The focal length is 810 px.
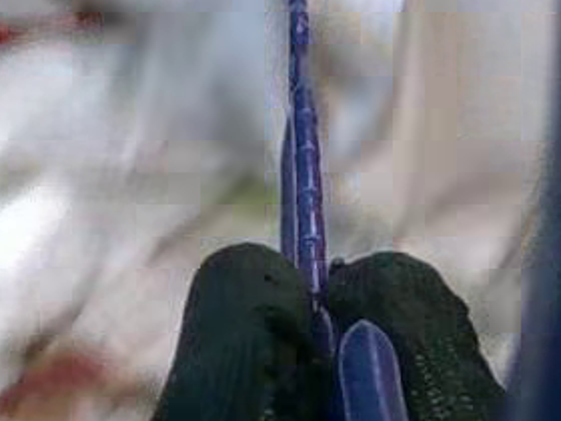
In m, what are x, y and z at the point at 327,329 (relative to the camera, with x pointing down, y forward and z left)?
(0.012, 0.078, -0.004)

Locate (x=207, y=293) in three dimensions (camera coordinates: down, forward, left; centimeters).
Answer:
(0.9, 8.2, 0.8)

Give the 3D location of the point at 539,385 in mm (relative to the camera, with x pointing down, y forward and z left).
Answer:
(14, 63, -20)

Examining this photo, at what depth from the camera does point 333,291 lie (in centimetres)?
8.6

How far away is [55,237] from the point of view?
277 mm

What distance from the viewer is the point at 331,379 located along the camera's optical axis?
0.070 meters

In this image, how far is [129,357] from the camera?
0.853 ft

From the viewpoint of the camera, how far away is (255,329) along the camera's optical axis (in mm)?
70

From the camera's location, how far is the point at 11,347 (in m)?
0.255

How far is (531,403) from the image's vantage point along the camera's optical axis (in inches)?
2.48

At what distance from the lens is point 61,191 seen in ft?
0.930

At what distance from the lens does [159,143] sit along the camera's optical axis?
283 mm
